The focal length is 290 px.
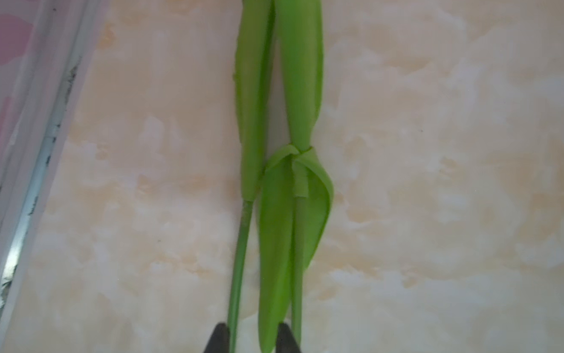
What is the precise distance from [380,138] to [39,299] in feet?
0.65

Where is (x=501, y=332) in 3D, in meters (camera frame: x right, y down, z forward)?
(0.097, 0.065, 0.141)

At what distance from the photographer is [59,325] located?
0.14 m

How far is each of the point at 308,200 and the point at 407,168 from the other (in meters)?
0.05

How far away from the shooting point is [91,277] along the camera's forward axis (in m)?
0.14

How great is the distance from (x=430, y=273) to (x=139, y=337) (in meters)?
0.15

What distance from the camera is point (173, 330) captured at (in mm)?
143

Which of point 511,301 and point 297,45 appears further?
point 511,301

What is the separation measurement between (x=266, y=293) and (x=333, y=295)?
33 millimetres

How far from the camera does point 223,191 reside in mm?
143

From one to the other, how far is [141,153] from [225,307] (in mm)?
86

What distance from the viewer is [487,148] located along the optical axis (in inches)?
5.57

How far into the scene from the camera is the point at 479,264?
0.14 metres

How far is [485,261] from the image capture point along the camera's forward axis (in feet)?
0.46

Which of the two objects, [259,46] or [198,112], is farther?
[198,112]

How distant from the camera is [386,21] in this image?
0.14 m

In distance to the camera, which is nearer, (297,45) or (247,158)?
(297,45)

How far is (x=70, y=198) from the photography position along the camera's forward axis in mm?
145

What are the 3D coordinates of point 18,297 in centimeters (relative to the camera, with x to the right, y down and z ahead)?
(-14.9, 6.4, 14.4)

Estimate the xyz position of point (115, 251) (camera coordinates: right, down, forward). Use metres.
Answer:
(-0.090, 0.038, 0.144)

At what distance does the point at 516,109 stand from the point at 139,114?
18.0 centimetres
